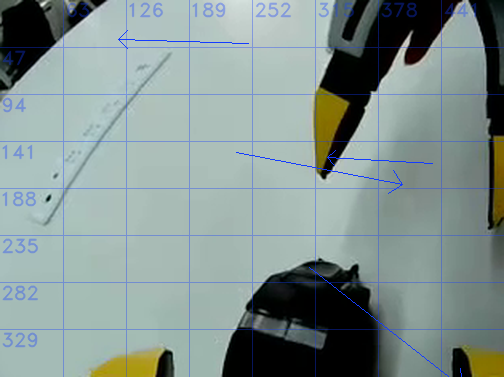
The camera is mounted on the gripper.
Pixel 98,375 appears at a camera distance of 0.083 meters.
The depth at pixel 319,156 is 0.182 meters.
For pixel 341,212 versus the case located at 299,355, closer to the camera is the case located at 299,355.
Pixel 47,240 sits 0.317 meters from the camera.
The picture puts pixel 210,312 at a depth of 0.218 meters.
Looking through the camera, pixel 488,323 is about 0.153 meters away.
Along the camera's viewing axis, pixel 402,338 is 0.169 meters out.
